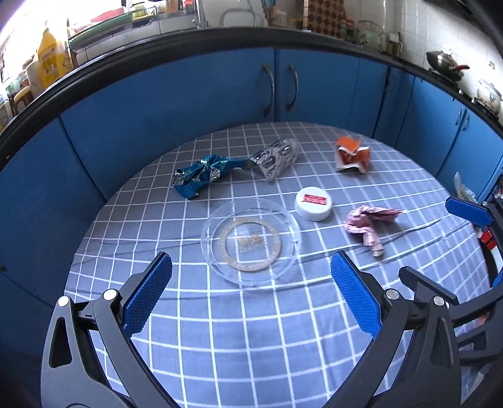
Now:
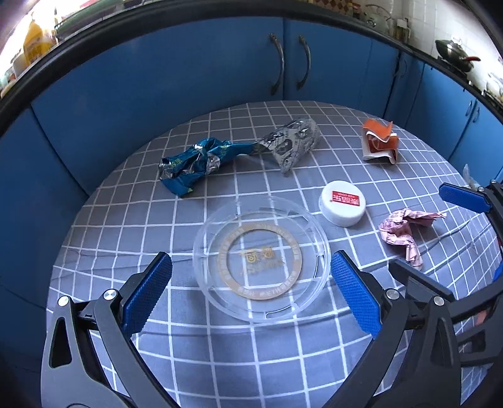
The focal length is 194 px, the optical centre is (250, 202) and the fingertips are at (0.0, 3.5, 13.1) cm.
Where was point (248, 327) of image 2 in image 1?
[238, 290]
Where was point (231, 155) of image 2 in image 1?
[228, 168]
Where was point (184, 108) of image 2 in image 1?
[190, 128]
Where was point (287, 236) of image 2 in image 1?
[269, 227]
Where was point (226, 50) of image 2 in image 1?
[225, 78]
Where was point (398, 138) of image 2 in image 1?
[370, 151]
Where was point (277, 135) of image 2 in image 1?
[263, 153]
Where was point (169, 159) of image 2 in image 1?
[183, 170]
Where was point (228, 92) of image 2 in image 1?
[226, 115]
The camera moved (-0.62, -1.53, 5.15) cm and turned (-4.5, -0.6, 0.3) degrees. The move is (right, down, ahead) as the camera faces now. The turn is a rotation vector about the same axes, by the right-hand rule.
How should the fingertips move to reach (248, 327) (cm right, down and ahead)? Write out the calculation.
In image 1: (238, 290)
Lens distortion: too large to triangulate
Depth ≈ 10.0 cm
Right of the camera ≈ -0.1 cm
Down from the camera ≈ 7.6 cm
From the fingertips = (right, down, depth) - fingertips = (-0.1, 7.6, 10.0) - (0.0, 3.5, 13.1) = (-0.1, 4.1, -3.1) cm
Is that point where the fingertips would close? no
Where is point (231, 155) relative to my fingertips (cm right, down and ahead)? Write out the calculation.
In image 1: (228, 168)
Lens distortion: small
Without the rotation = (228, 168) rotated by (4.5, 0.6, -0.3) degrees = (229, 152)
Disparity in y = 152 - 155 = -3 px, too small to triangulate
Depth ≈ 16.9 cm
Right of the camera = (x - centre x) × depth / focal length = (231 - 250) × 16.9 / 194 = -1.7 cm
Down from the camera = (y - centre y) × depth / focal length = (155 - 202) × 16.9 / 194 = -4.1 cm
From the fingertips = (right, down, depth) - fingertips = (-1.7, -4.1, 16.9) - (0.0, 3.5, 13.1) = (-1.7, -7.6, 3.8) cm
Is that point where the fingertips would close? no
